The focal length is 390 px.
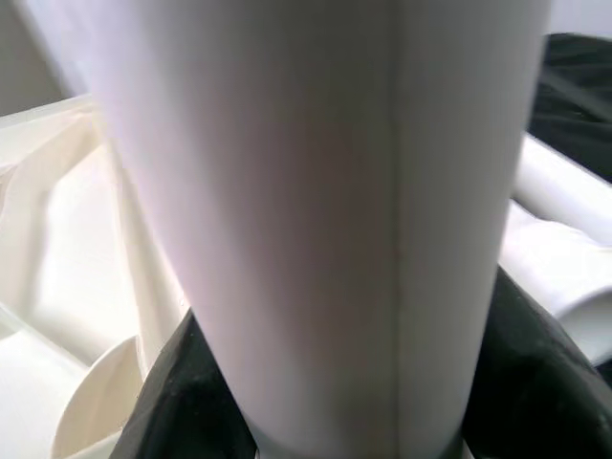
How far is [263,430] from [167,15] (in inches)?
2.30

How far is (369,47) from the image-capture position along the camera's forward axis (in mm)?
41

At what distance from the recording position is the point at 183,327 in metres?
0.07

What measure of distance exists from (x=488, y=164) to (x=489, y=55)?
0.045ft

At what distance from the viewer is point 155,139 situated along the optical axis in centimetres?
5.0

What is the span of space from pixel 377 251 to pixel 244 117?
0.079 feet

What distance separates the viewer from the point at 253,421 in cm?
6.1

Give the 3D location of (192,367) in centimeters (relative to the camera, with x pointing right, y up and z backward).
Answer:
(-1.8, -2.2, -6.0)

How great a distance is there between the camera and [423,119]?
0.149 ft

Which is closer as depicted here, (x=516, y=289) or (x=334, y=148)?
(x=334, y=148)

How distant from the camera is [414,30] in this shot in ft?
0.14

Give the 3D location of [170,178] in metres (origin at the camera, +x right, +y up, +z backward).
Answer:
(-0.018, 0.006, -0.052)

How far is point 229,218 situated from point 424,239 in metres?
0.03

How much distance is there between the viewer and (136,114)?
0.05 metres

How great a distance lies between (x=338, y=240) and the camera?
0.168ft

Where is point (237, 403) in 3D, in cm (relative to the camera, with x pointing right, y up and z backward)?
(-1.1, -2.8, -6.1)

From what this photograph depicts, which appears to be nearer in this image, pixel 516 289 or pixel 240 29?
pixel 240 29

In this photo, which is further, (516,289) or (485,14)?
(516,289)

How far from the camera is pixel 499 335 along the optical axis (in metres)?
0.06
